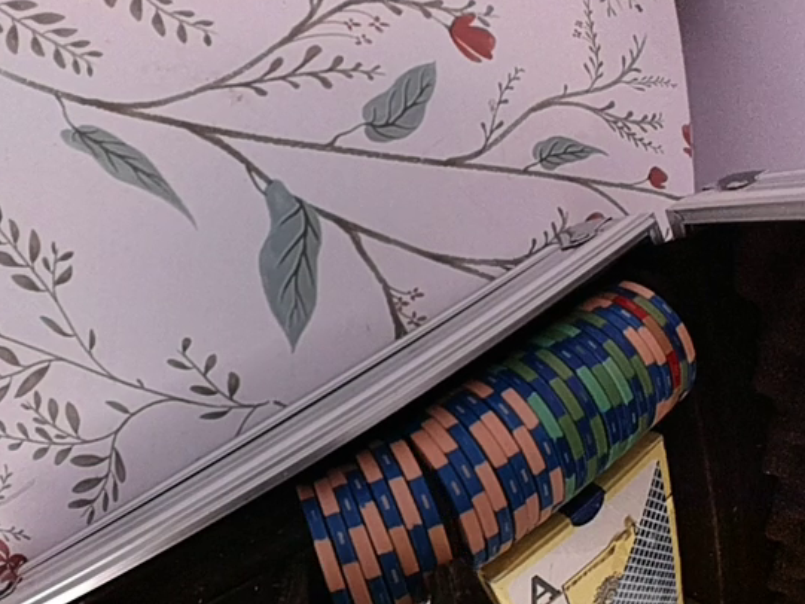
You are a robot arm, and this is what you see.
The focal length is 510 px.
### Which of these two is farther away from the gripper's fingertips: the boxed deck near [598, 579] or the open case near [332, 423]?
Options: the open case | the boxed deck
the boxed deck

### Tell me: right or left, which direction moves the gripper away from the poker chips near [509, 432]?
Options: right | left
left

### If the robot picked up the poker chips near [509, 432] and carried it over to the boxed deck near [598, 579], would it move up or down in the image?
Options: up | down
down

